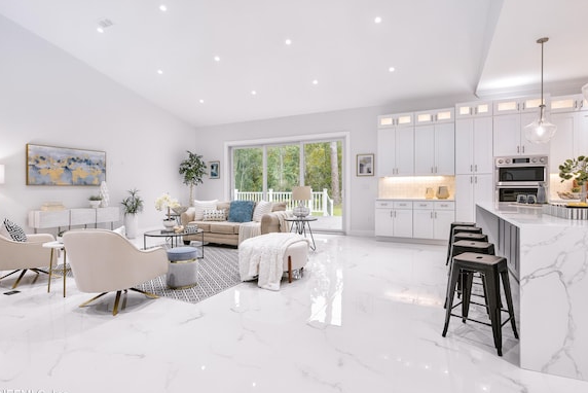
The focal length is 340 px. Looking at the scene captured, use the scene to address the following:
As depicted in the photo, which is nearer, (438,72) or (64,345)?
(64,345)

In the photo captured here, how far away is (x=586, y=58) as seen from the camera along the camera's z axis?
15.5 feet

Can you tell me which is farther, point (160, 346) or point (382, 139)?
point (382, 139)

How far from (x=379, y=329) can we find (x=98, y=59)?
23.7 ft

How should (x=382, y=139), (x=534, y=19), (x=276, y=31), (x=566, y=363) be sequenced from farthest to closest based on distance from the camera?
(x=382, y=139), (x=276, y=31), (x=534, y=19), (x=566, y=363)

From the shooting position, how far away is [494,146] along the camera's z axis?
6.02m

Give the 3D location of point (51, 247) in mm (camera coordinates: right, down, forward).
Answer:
(-2656, 557, 3638)

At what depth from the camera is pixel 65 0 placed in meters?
5.18

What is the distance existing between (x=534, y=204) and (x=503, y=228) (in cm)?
86

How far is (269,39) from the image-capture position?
5573 millimetres

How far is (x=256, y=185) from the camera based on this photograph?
360 inches

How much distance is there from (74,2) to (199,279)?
4755mm

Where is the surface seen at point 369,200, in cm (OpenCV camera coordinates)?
(168, 8, 759)

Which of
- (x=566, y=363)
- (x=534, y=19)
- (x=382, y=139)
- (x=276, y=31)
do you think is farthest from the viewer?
(x=382, y=139)

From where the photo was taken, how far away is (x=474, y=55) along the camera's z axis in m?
5.39

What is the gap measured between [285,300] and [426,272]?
2.20m

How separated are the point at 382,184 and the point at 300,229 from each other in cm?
218

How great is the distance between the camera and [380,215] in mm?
7014

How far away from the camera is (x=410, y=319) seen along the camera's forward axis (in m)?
2.99

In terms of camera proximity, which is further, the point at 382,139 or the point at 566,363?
the point at 382,139

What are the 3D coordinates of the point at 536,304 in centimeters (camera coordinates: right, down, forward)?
(152, 68, 217)

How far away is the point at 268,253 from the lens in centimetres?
402

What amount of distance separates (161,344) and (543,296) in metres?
2.60
